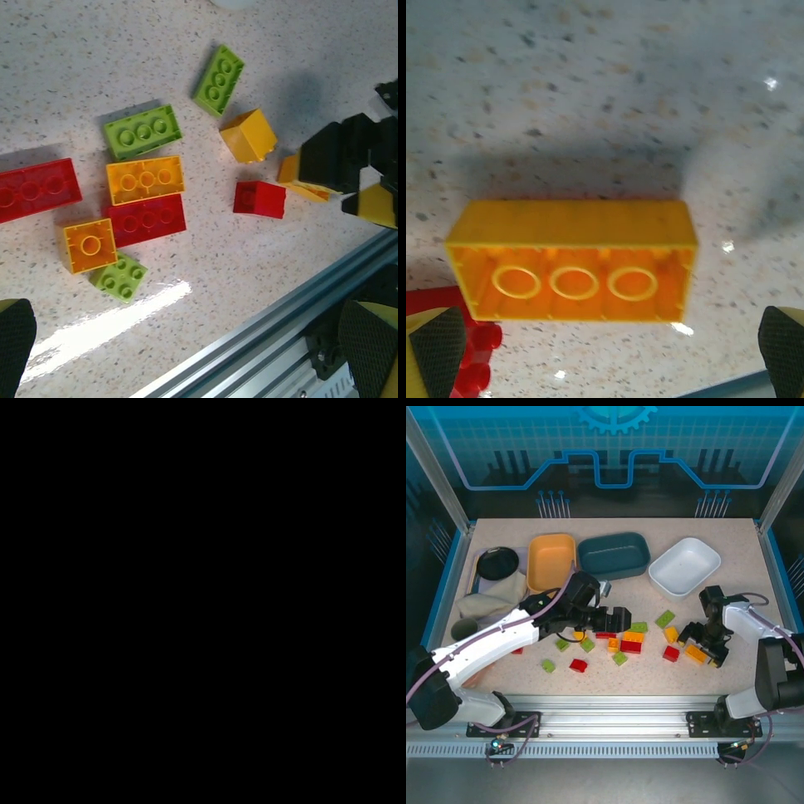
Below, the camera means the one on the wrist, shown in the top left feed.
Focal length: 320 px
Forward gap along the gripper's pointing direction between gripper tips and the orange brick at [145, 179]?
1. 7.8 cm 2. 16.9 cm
2

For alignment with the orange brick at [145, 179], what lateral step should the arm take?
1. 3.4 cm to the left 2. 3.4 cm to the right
1

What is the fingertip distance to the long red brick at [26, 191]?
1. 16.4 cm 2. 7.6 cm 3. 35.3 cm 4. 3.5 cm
1

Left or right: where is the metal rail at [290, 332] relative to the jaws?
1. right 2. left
1

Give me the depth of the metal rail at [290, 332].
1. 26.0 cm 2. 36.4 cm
2

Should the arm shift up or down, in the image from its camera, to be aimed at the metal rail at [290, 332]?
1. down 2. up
1

